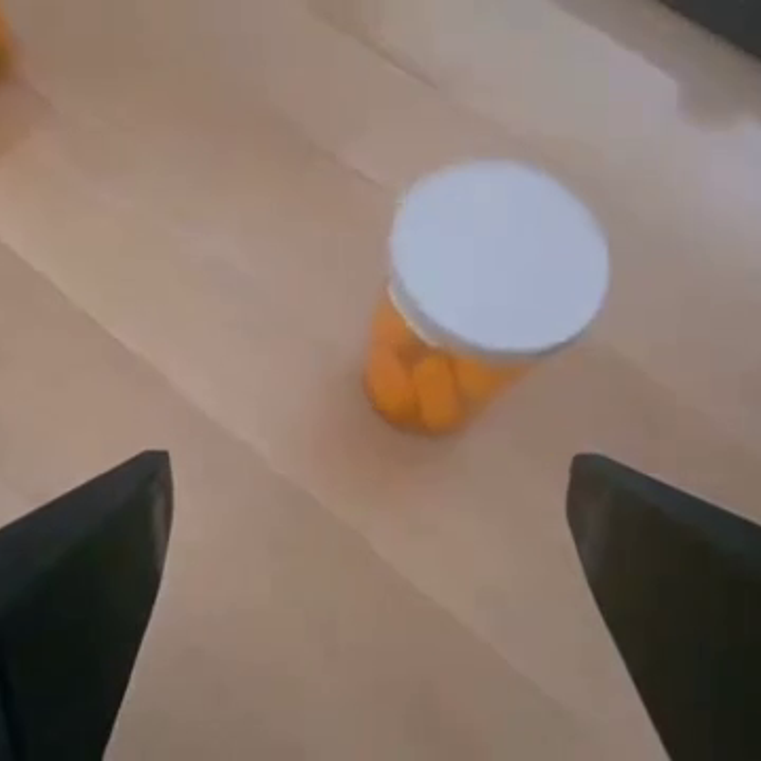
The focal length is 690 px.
Is the white cap located at (x=499, y=252) wider than what fits between fingers that open to 0.08 m?
No

which way must the white cap located at (x=499, y=252) travel sideways to end up centred in the photo?
left

